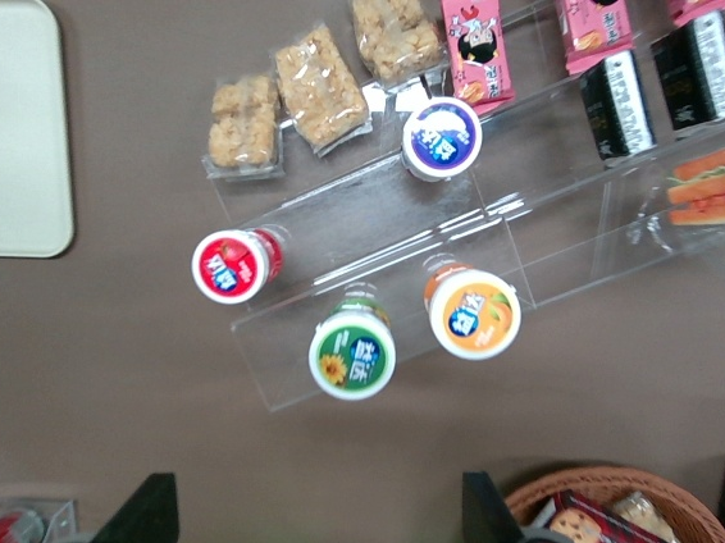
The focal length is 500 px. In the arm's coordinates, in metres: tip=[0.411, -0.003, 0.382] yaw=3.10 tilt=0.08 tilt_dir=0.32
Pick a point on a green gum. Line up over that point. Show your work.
Green gum: at (352, 355)
Spot straight below the gripper: (359, 354)
Offset right in the picture ≈ -0.004 m
Offset up in the picture ≈ -0.001 m
Picture right, in the arm's axes = (cos(yaw), sin(yaw)) = (cos(3.10), sin(3.10)) = (-0.999, 0.042)
Picture up, in the arm's axes = (-sin(yaw), cos(yaw)) = (-0.042, -0.999)
Move = offset right × picture right + offset up × picture up = -0.004 × (-0.999, 0.042) + (-0.001) × (-0.042, -0.999) = (0.004, 0.001) m
New position = tip + move = (0.411, -0.003) + (0.004, 0.001) = (0.415, -0.002) m
Length of the move = √(0.004² + 0.001²) = 0.004 m
Lined up before the move (within 0.02 m)? 0.004 < 0.02, so yes
